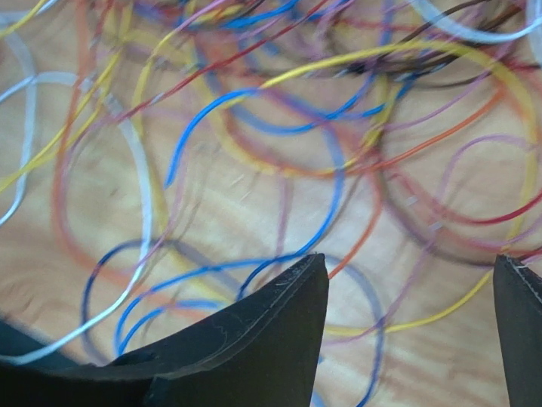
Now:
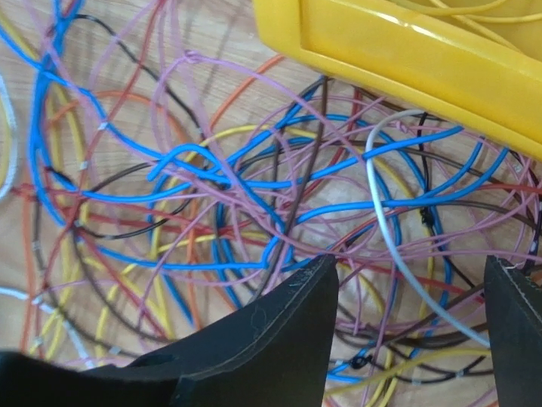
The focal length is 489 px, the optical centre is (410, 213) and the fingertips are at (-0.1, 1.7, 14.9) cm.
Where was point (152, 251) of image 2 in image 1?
[184, 24]
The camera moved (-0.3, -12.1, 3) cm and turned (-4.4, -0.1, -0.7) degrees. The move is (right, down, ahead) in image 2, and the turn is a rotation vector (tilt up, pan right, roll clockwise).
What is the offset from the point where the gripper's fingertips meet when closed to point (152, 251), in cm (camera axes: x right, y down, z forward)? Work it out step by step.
In image 1: (184, 24)
Lens distortion: small
Without the rotation = (184, 24) rotated by (4.4, 0.1, 0.7) degrees = (180, -23)
Parallax in y = -23 − 251 = -274 px
Pixels from centre = -23 − 213 = -236 px
Depth = (focal length × move down − pixels from centre × move ahead) ÷ parallax = (489 × (-12.1) − (-236) × 3) ÷ (-274) = (-5916.9 − (-708)) ÷ (-274) = -5208.9 ÷ (-274) = 19.0 cm
Right of the camera = (x − centre x) × depth ÷ focal length = (152 − 410) × 19.0 ÷ 489 = -10.0 cm
Down from the camera = (y − centre y) × depth ÷ focal length = (251 − 213) × 19.0 ÷ 489 = 1.5 cm
Offset = (right, down, depth) − fingertips = (-10.0, 1.5, 19.0) − (-0.1, 1.7, 14.9) = (-9.9, -0.2, 4.1) cm
Between the fingers? no
